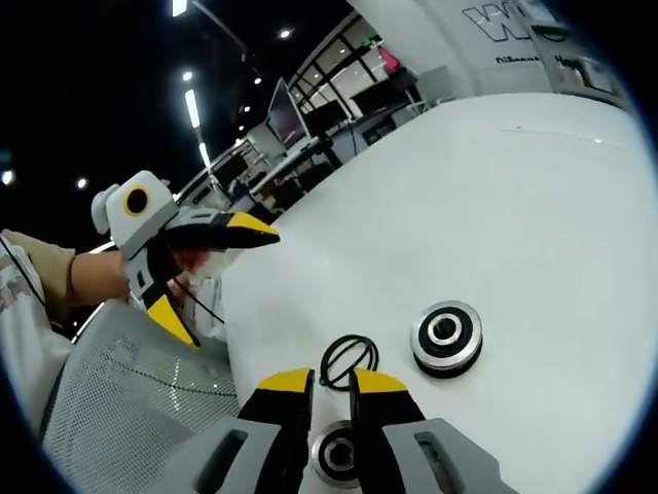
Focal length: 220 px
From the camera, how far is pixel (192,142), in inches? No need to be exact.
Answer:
115 in or so.
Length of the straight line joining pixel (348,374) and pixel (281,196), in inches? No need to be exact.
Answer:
Roughly 121 in.
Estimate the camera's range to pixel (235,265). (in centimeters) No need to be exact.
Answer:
Roughly 49 cm from the viewpoint.
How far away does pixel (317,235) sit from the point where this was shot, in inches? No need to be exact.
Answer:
About 13 in.
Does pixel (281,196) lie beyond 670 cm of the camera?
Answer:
no
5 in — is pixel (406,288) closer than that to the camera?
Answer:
no
